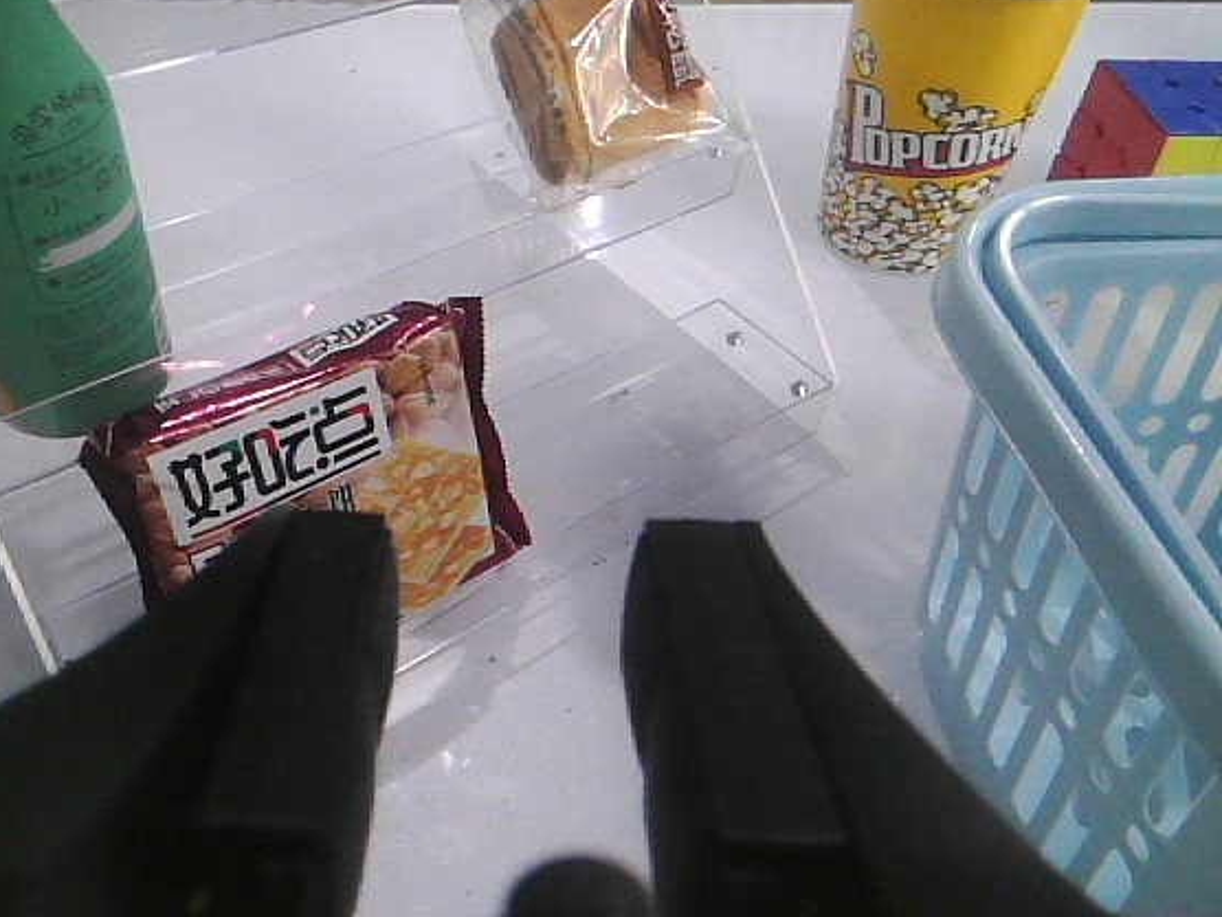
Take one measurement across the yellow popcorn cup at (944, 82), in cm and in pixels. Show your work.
True span ≈ 10.0 cm
Edges: (849, 33), (1024, 124)
Span in pixels = sqrt((1024 - 849)^2 + (124 - 33)^2) = 197 px
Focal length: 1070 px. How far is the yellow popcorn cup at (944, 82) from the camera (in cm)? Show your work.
Distance = focal length * true span / span in pixels = 1070 * 10.0 / 197 = 54.3 cm
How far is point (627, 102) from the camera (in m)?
0.44
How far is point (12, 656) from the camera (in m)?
0.42
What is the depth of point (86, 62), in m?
0.32
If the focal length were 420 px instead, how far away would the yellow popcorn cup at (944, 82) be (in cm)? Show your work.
Distance = focal length * true span / span in pixels = 420 * 10.0 / 197 = 21.3 cm
